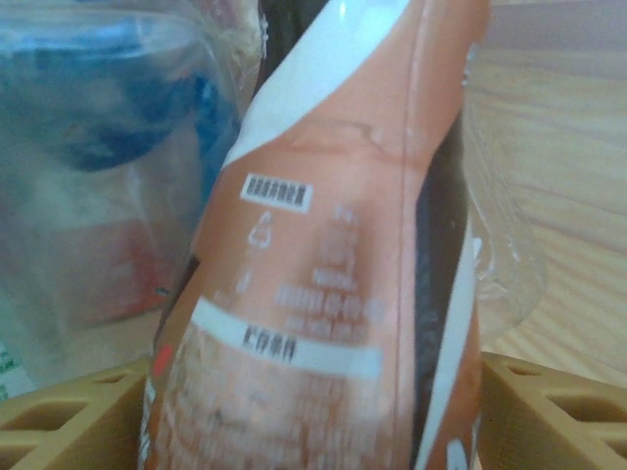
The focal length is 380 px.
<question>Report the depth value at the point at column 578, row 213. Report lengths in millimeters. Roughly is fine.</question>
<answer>approximately 241 millimeters</answer>
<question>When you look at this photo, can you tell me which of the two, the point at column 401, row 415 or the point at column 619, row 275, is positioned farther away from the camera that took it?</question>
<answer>the point at column 619, row 275</answer>
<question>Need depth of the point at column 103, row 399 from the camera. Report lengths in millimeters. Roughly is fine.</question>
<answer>approximately 71 millimeters</answer>
